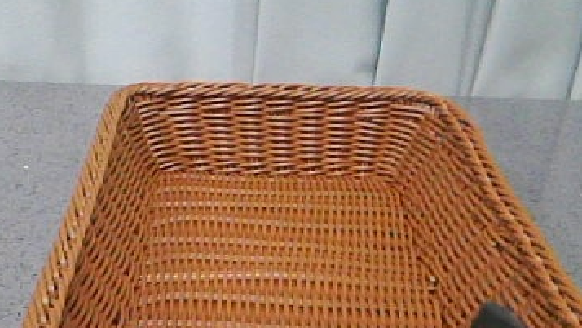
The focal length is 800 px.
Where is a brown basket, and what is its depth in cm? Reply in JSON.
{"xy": [277, 258], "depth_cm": 48.3}
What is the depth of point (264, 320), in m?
0.431
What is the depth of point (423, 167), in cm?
53.7
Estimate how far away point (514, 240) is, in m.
0.409
